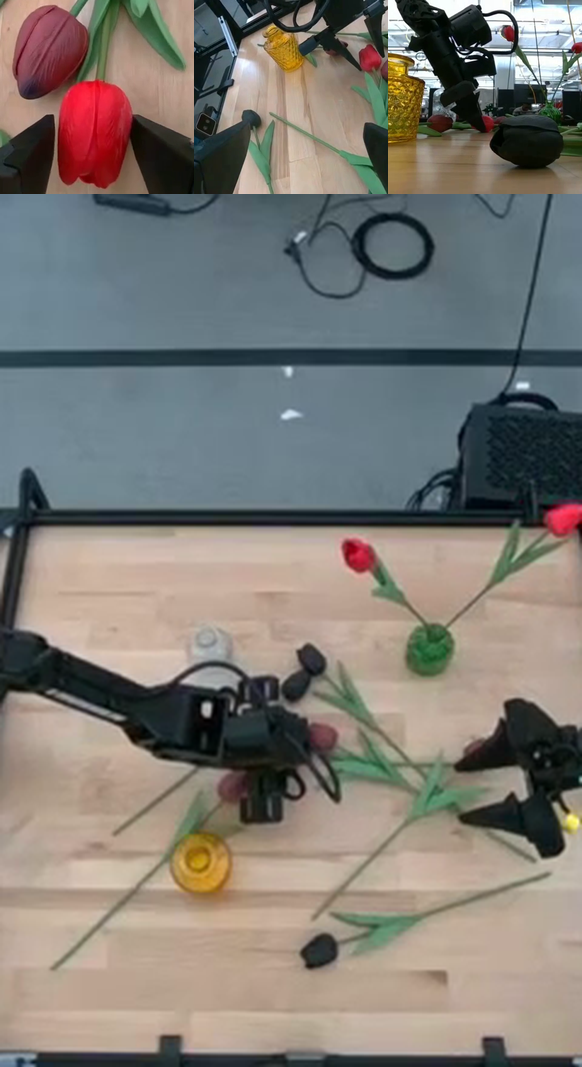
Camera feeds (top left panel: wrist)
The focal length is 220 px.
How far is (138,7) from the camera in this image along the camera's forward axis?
98 mm

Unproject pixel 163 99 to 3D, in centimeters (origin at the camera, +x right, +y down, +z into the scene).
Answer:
(3.5, 0.1, 11.9)

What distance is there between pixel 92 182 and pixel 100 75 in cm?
5.5

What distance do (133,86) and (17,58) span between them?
0.06m

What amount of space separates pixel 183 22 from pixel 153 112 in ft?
0.17

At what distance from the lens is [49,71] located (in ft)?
0.33

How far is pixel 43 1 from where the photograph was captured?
13.4 cm

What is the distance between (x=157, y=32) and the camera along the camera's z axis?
4.73 inches

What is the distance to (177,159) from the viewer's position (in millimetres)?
70

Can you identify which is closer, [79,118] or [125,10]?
[79,118]

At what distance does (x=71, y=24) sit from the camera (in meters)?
0.10

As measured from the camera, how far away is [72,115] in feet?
0.30

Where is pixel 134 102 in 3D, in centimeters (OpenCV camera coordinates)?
(2.0, 0.3, 12.0)

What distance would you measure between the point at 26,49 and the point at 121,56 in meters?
0.05

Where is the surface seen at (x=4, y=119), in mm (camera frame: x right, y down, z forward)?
(-56, 14, 125)

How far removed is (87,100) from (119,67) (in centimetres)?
3.9

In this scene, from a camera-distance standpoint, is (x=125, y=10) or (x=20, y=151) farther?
(x=125, y=10)

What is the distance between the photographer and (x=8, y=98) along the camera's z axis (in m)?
0.13

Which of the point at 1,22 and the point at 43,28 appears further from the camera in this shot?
the point at 1,22

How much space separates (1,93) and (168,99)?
0.319ft

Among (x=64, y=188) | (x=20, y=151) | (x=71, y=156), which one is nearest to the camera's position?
(x=20, y=151)

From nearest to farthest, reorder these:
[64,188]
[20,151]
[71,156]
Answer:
[20,151] → [71,156] → [64,188]

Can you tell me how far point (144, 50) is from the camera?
12.4 centimetres
